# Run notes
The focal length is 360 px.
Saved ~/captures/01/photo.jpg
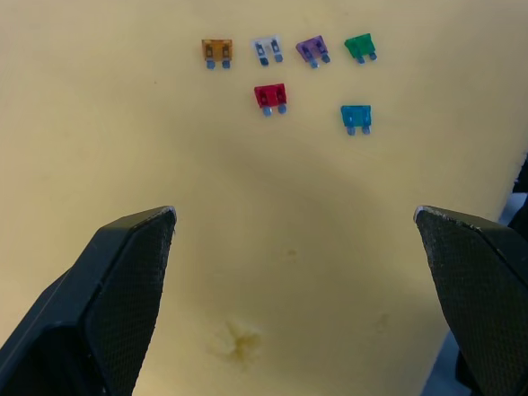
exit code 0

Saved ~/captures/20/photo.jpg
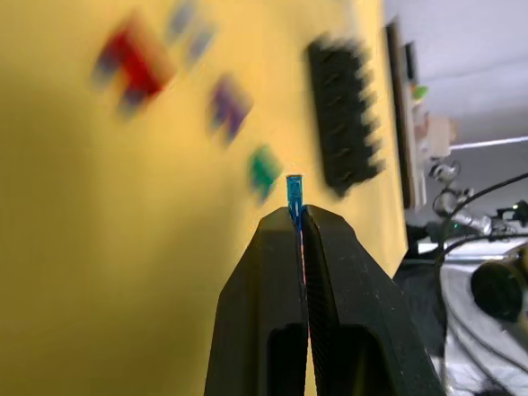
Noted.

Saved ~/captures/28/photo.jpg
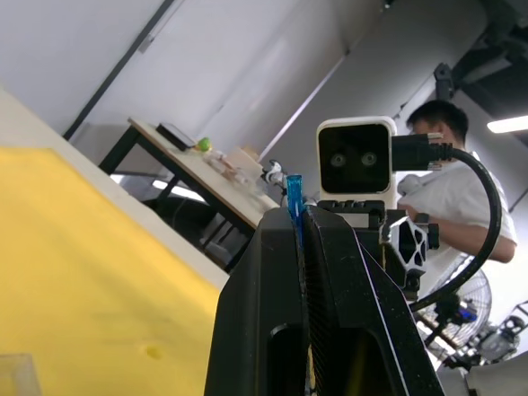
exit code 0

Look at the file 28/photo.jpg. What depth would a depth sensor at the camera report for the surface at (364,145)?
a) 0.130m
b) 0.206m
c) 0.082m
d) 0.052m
b
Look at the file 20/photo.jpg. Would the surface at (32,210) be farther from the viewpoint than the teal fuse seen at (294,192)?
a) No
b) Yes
a
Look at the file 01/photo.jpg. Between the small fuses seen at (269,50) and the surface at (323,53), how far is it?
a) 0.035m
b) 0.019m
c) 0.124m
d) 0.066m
a
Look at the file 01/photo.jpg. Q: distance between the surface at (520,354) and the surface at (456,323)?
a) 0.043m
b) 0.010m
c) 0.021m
c
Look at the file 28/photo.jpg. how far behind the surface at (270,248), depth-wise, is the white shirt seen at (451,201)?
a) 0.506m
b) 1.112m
b
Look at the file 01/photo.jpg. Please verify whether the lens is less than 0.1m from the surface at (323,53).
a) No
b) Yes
a
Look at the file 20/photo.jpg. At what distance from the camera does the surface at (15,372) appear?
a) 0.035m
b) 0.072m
b
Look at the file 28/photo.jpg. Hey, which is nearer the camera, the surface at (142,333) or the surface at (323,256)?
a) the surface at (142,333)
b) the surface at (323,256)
b
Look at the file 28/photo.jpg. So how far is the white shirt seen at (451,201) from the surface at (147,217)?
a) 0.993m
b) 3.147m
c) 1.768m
a
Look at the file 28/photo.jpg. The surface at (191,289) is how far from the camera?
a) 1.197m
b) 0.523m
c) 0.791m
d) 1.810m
b
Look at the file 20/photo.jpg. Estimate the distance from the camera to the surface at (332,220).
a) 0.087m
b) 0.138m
a
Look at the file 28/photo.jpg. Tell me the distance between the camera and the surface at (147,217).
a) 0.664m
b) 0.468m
a
